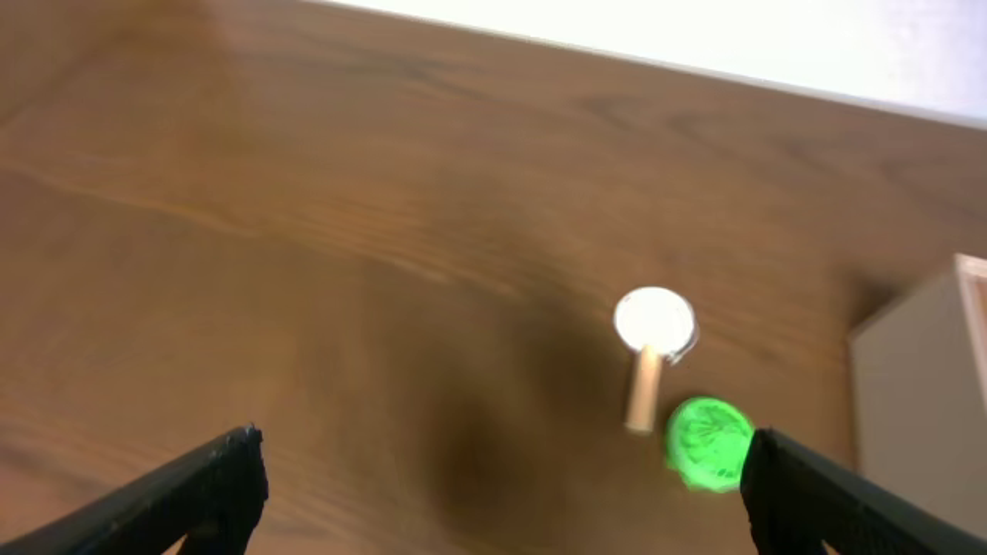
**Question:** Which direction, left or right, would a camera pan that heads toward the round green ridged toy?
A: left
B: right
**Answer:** B

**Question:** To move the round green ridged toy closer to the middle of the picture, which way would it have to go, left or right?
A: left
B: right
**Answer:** A

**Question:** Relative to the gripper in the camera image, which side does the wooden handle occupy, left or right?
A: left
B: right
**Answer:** B

